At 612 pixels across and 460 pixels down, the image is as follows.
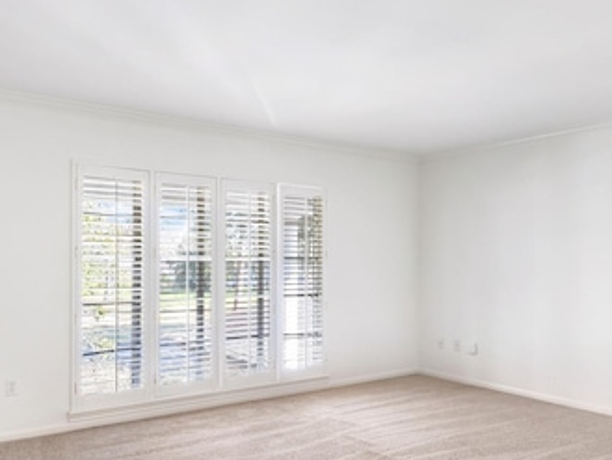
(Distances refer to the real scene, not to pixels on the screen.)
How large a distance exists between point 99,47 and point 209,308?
2546mm

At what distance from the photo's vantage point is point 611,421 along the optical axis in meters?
4.86

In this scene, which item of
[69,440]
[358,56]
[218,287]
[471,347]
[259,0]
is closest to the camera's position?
[259,0]

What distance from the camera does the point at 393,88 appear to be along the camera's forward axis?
4.21 metres

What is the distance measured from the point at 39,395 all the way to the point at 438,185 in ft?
14.9

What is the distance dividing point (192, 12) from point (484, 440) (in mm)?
3516

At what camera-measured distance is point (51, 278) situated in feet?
14.9

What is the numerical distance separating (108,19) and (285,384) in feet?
12.6

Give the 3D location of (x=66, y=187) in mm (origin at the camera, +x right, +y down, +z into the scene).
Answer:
(-1868, -328, 4652)

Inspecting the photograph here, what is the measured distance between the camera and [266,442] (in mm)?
4293

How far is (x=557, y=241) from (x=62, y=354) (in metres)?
4.44

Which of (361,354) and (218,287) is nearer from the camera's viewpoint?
(218,287)

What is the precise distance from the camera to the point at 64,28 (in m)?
3.20

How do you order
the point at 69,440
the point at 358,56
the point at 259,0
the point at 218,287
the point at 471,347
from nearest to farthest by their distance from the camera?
the point at 259,0
the point at 358,56
the point at 69,440
the point at 218,287
the point at 471,347

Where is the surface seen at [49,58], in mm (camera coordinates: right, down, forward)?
(-1566, -1040, 3677)

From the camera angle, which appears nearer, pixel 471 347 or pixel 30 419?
pixel 30 419

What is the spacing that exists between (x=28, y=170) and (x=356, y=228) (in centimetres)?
330

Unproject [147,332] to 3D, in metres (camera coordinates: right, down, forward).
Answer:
(-1.32, 0.86, 4.92)

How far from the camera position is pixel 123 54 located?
357 centimetres

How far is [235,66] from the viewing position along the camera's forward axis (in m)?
3.75

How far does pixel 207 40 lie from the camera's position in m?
3.32

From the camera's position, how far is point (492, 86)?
4.16 meters
